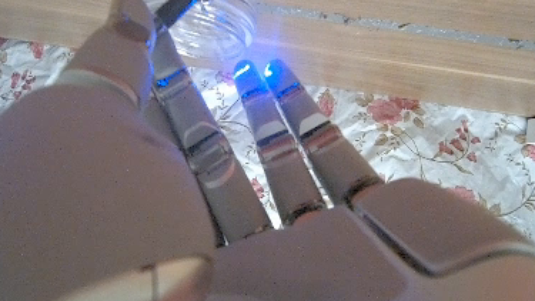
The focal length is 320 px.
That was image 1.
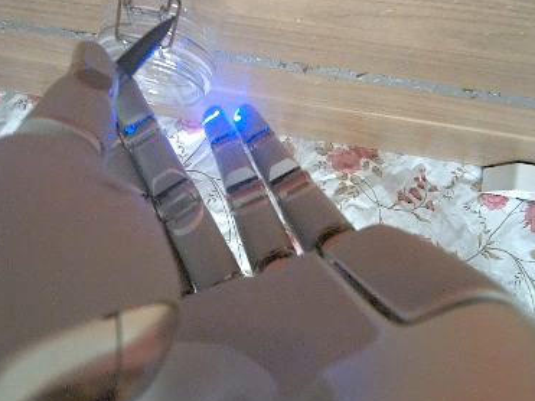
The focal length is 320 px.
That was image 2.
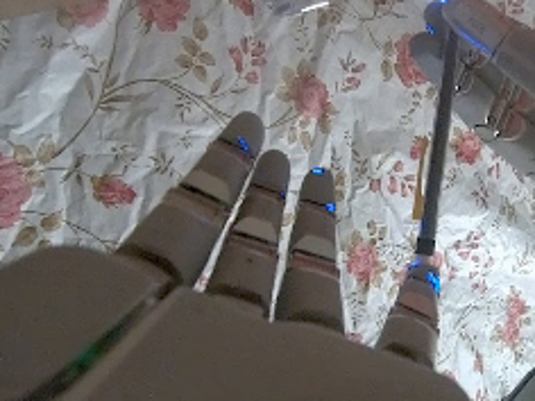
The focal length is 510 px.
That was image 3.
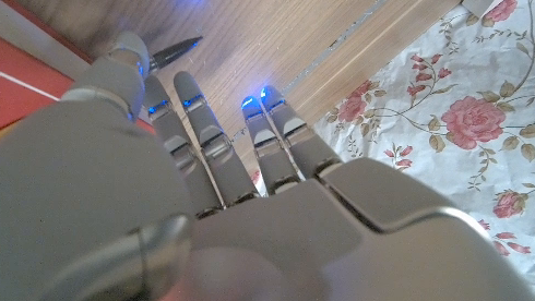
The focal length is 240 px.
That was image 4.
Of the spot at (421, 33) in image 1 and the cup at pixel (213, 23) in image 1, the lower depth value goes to the cup at pixel (213, 23) in image 1.
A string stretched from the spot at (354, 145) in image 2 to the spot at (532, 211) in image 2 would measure 35.6 cm.
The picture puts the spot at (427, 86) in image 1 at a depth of 52.9 cm.
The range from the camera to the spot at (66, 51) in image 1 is 60.2 cm.
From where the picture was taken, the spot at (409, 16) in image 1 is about 32.7 cm away.
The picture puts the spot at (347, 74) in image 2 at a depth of 36.5 cm.
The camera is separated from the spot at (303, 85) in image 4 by 38.4 cm.
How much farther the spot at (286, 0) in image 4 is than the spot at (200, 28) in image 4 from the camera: 3.3 cm.
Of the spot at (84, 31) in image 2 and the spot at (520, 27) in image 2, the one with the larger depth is the spot at (84, 31) in image 2.
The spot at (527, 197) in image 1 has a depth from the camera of 60.8 cm.
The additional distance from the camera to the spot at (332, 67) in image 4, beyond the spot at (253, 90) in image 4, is 8.5 cm.
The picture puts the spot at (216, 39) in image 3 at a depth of 66.2 cm.
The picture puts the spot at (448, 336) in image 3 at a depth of 86.7 cm.
